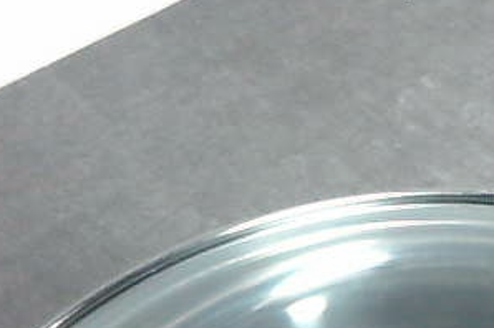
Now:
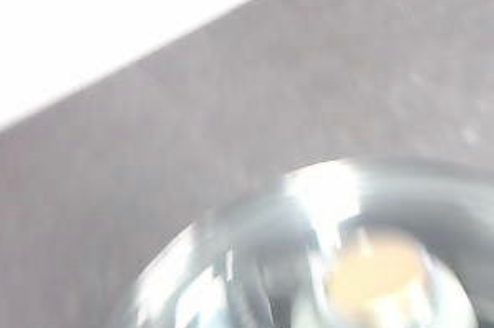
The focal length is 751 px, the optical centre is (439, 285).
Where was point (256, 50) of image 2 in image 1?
[216, 50]
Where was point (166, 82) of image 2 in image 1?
[94, 92]
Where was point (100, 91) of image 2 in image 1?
[4, 106]
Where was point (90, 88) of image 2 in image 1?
out of view
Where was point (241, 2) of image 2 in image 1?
out of view
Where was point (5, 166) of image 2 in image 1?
out of view
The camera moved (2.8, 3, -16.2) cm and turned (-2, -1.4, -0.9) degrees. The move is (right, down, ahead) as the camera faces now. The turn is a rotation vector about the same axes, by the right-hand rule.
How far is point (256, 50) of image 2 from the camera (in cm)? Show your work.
Same point in image 1: (216, 50)
Lens distortion: small
Corrected for the turn = (216, 50) rotated by (2, 1.4, 0.9) degrees = (237, 19)
Parallax in y = 19 - 50 = -31 px
Pixels from centre = 19 - 285 = -266 px
Depth = (focal length * move down - pixels from centre * move ahead) / parallax = (751 * 3 - (-266) * (-16.2)) / (-31) = (2253 - 4309.2) / (-31) = -2056.2 / (-31) = 66.3 cm
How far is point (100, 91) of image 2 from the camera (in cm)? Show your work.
Same point in image 1: (4, 106)
Lens distortion: small
Corrected for the turn = (4, 106) rotated by (2, 1.4, 0.9) degrees = (27, 74)
Parallax in x = 27 - 100 = -73 px
Pixels from centre = 27 - 439 = -412 px
Depth = (focal length * move right - pixels from centre * move ahead) / parallax = (751 * 2.8 - (-412) * (-16.2)) / (-73) = (2102.8 - 6674.4) / (-73) = -4571.6 / (-73) = 62.6 cm
